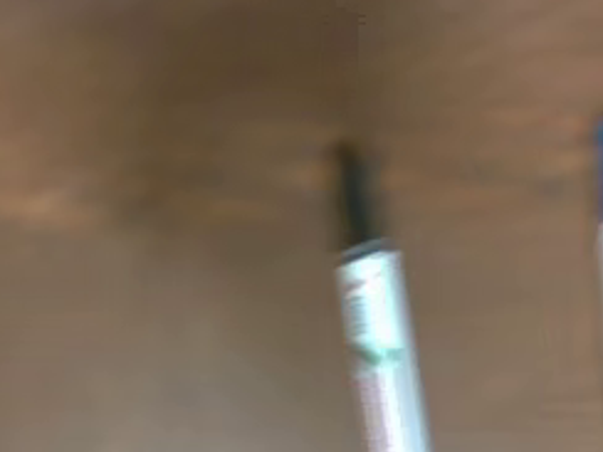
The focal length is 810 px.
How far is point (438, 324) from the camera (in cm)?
29.5
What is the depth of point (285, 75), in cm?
31.5
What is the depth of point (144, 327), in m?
0.302
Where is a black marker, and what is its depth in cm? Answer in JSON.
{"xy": [384, 369], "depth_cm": 28.2}
